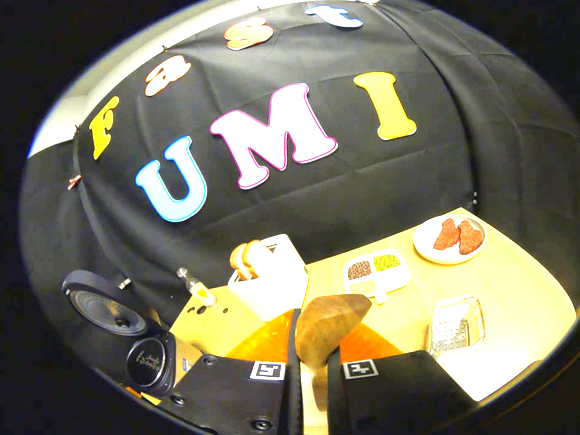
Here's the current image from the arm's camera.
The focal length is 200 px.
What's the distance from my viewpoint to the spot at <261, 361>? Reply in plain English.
The camera is 6.5 cm from the spot at <261, 361>.
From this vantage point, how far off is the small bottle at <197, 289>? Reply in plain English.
Approximately 64.0 cm.
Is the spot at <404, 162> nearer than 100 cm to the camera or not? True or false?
true
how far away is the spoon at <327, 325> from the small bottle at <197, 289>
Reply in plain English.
It's about 72.1 cm.
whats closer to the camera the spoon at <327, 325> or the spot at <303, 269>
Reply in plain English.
The spoon at <327, 325> sits closer.
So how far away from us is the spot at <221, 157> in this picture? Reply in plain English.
Roughly 65.1 cm.
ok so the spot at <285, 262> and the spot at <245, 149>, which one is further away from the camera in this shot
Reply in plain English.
The spot at <245, 149>, it's more distant.
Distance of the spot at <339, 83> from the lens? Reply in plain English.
It's 52.5 cm away.
